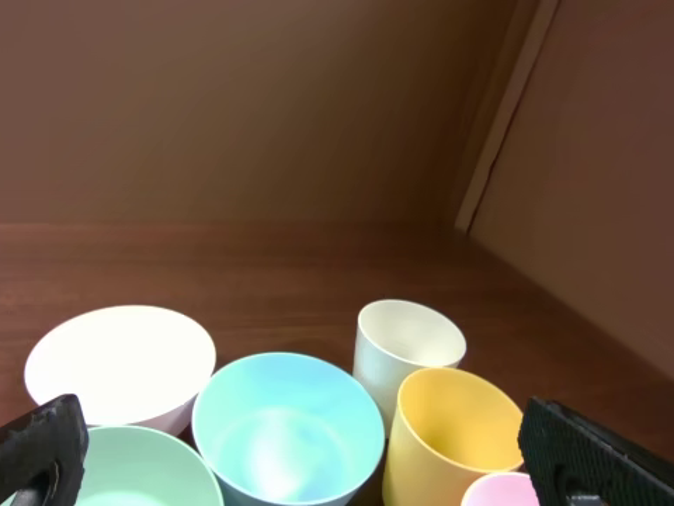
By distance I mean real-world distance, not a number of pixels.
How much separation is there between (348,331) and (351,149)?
0.307 metres

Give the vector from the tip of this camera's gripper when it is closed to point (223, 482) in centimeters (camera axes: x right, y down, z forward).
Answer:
(-5.5, 8.6, 14.1)

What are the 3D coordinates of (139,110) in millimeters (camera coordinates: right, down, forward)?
(-237, -171, 532)

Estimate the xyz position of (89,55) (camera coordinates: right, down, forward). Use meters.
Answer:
(-0.273, -0.217, 0.484)

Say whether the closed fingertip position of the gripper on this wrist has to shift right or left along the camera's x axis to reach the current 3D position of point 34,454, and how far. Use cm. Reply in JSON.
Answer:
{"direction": "left", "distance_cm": 4.6}

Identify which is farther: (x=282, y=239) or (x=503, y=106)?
(x=503, y=106)

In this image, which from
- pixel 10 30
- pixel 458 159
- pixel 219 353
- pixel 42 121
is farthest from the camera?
pixel 458 159

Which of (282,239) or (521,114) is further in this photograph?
(521,114)

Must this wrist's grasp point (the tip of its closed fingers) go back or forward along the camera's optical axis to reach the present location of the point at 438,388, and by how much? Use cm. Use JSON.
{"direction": "forward", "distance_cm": 20.3}

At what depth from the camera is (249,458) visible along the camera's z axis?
0.994ft

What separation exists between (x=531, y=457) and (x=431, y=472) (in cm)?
16.3

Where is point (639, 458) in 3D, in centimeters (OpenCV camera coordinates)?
(4.4, 3.0, 6.9)

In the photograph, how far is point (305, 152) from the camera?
2.104ft

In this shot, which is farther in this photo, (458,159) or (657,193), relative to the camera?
(458,159)

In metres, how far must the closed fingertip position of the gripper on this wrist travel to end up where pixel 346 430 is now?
0.246

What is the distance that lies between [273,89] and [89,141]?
233mm

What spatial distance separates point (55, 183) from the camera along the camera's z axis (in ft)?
1.744

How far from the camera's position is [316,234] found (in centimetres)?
66.1

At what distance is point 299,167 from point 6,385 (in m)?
0.439

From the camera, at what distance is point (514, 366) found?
463 millimetres

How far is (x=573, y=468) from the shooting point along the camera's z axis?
8.1cm

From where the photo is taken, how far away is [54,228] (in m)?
0.537

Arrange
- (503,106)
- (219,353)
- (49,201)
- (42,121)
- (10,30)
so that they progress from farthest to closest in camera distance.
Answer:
(503,106) → (49,201) → (42,121) → (10,30) → (219,353)

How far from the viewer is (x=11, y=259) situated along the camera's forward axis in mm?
462

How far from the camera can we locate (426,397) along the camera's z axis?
29.7 centimetres

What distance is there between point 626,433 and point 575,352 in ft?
0.375

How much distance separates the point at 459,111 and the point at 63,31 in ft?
1.765
